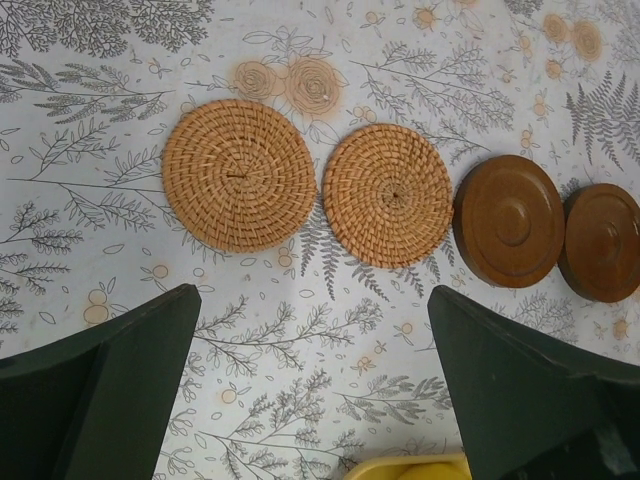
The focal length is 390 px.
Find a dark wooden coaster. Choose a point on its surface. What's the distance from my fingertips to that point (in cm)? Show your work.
Where the fingertips would meet: pixel (312, 294), depth ≈ 14.9 cm
Dark wooden coaster: pixel (507, 207), depth ≈ 31.9 cm
Ahead = object depth - fingertip depth = 31.9 - 14.9 = 17.0 cm
Right of the fingertips ≈ 15.6 cm
Down from the fingertips ≈ -5.0 cm
Total distance = sqrt(ahead^2 + right^2 + down^2) = sqrt(17.0^2 + 15.6^2 + (-5.0)^2) = 23.6 cm
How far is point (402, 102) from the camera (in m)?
0.30
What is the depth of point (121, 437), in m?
0.09
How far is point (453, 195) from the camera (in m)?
0.31
